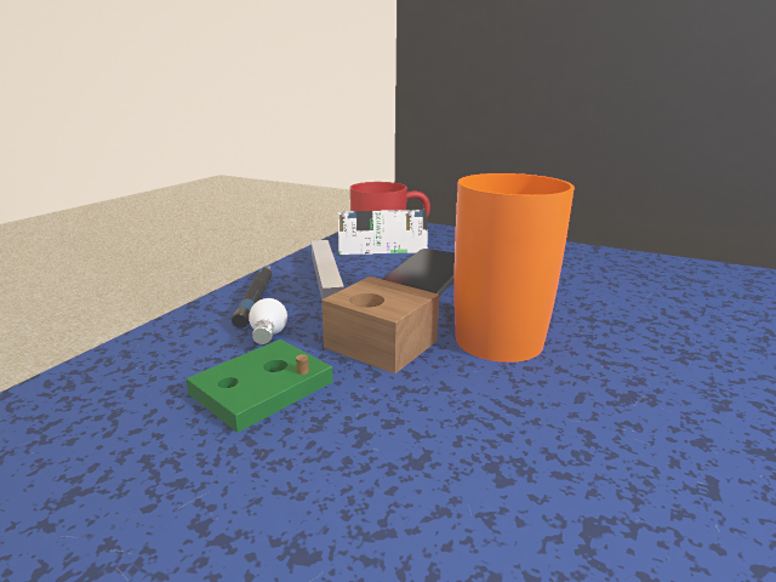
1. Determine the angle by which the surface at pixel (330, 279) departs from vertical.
90 degrees.
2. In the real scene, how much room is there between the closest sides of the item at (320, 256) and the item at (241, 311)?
2.0 inches.
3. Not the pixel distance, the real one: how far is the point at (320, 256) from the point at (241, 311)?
5.9 inches.
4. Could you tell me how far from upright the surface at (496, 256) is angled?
1 degree.
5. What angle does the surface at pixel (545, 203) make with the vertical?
0 degrees.
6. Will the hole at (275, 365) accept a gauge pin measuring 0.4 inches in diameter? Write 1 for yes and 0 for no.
1
